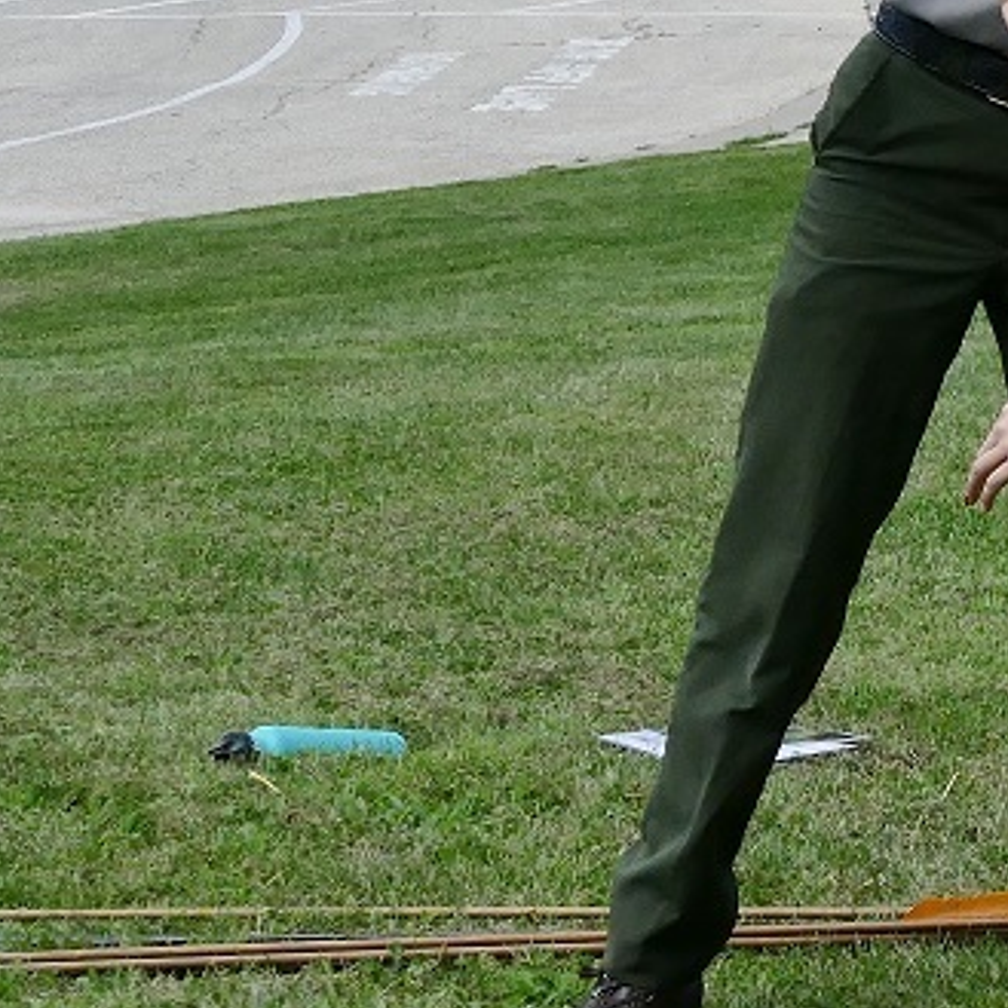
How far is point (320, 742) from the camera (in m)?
5.32
